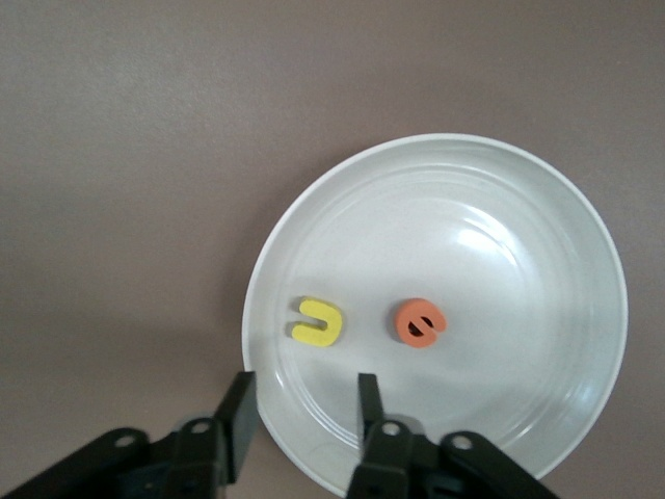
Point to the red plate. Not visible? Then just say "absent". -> absent
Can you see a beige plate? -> yes
